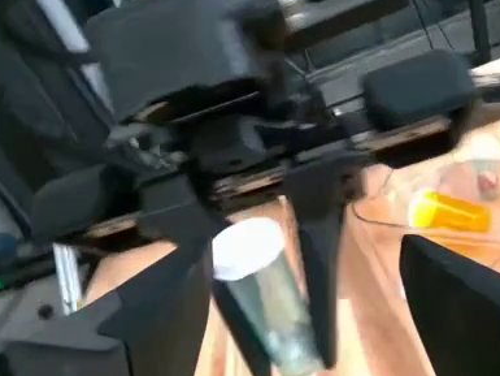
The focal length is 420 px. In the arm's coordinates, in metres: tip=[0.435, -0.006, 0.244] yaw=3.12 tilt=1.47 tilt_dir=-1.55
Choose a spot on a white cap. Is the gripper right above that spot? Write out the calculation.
White cap: at (247, 246)
Spot straight below the gripper: below the image
Gap right in the image ≈ -0.029 m
Gap up in the image ≈ 0.040 m
Image right, in the arm's axes = (cos(yaw), sin(yaw)) = (cos(3.12), sin(3.12)) = (-1.000, 0.022)
Image up, in the arm's axes = (-sin(yaw), cos(yaw)) = (-0.022, -1.000)
Move = gap right × image right + gap up × image up = -0.029 × (-1.000, 0.022) + 0.040 × (-0.022, -1.000) = (0.028, -0.041) m
New position = tip + move = (0.435, -0.006) + (0.028, -0.041) = (0.463, -0.047) m
Distance to move = √(0.028² + (-0.041)²) = 0.050 m
Lined up (within 0.02 m)? 0.050 ≥ 0.02, so no
